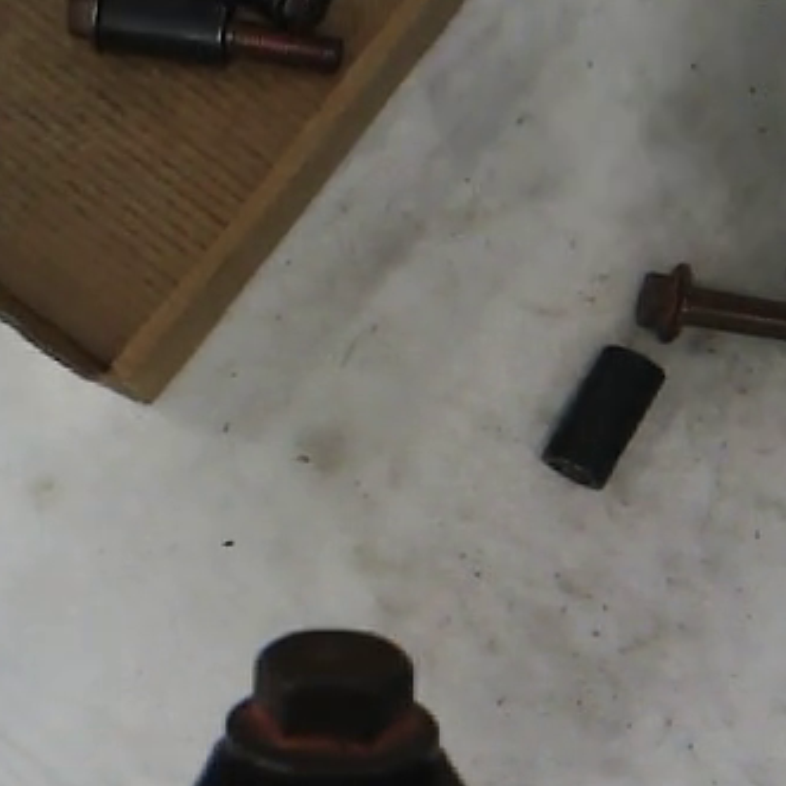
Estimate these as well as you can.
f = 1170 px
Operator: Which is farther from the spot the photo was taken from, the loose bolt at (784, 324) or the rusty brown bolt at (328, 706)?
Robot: the loose bolt
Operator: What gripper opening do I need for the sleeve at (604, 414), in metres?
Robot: approximately 0.018 m
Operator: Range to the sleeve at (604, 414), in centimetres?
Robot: approximately 29.4 cm
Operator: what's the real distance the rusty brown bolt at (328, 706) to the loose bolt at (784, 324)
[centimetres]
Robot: approximately 23.5 cm
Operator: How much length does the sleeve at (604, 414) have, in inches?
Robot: approximately 1.4 in
